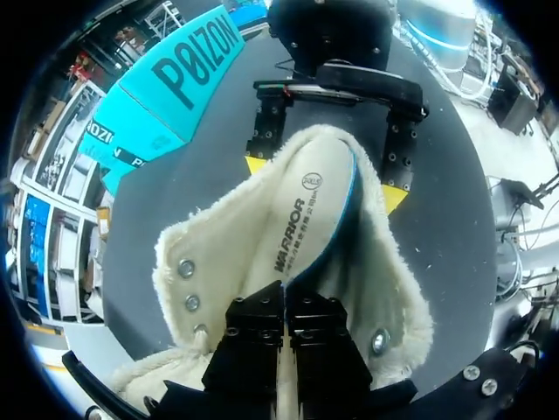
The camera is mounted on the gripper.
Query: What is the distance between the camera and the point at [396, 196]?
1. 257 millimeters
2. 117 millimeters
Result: 2.
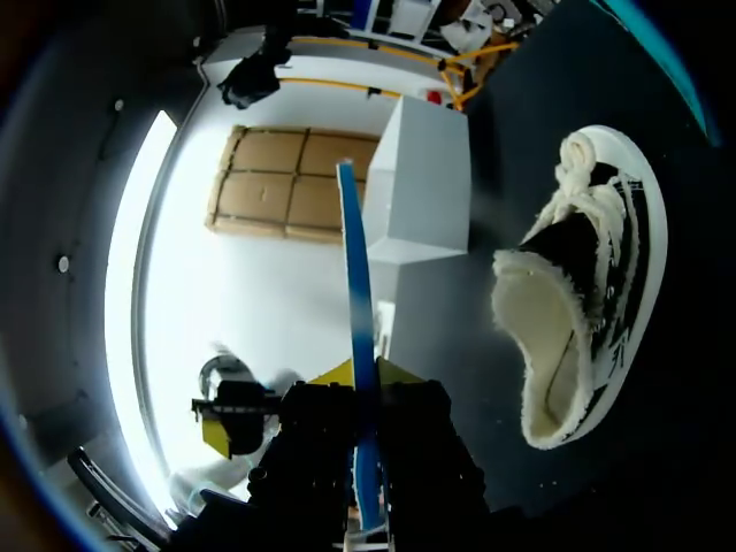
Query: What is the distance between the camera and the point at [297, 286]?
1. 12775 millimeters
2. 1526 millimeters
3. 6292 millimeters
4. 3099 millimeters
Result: 2.
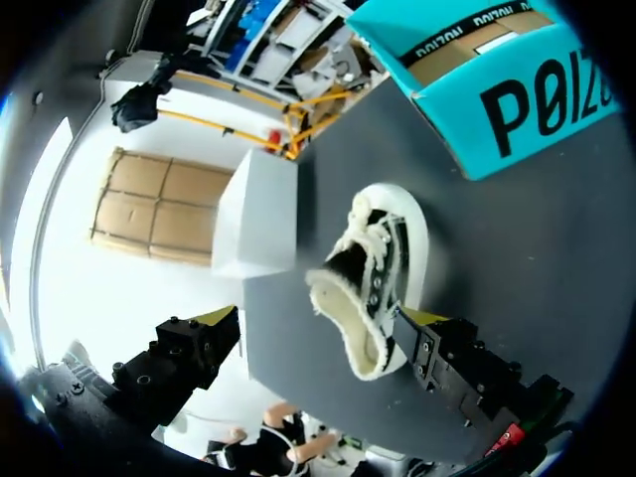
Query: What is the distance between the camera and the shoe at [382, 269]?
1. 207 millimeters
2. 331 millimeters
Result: 1.
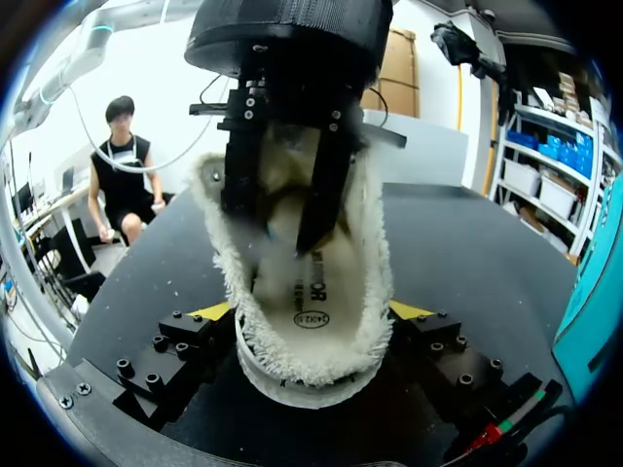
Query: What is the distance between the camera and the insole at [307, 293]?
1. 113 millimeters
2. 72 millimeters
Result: 1.
